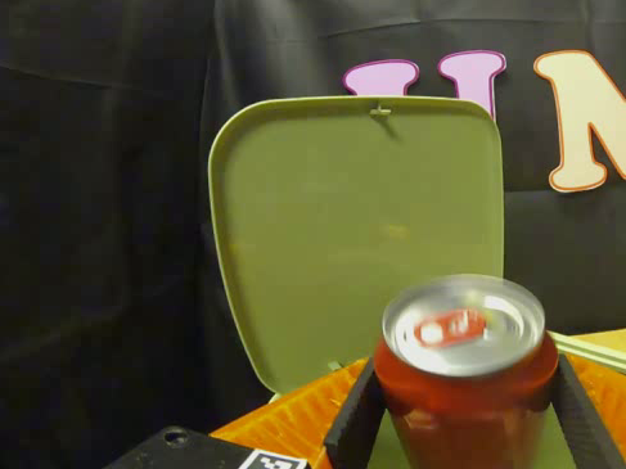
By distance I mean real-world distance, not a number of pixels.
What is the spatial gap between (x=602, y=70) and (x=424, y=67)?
344 mm

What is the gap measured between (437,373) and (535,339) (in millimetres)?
31

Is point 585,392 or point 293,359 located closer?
point 585,392

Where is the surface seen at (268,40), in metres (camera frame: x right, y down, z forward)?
(-0.127, -0.448, 0.780)

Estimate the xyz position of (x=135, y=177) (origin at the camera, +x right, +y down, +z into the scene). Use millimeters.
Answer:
(-315, -92, 656)

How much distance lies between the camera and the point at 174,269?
0.761 m

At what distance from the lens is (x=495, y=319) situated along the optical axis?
11.2 centimetres

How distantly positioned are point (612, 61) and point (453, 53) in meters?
0.315

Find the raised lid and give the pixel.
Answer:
(359, 237)

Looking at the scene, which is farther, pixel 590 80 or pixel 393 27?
pixel 393 27

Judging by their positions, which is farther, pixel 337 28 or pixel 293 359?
pixel 337 28

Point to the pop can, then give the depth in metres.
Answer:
(467, 377), 0.102 metres

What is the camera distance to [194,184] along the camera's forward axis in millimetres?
817

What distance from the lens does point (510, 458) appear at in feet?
0.393

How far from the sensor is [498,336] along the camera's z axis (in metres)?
0.108

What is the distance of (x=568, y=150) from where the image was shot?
60.3 cm

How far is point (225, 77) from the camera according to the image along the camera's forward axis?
0.810 metres

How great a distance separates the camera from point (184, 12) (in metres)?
0.707

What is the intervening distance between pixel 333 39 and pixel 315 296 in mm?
675
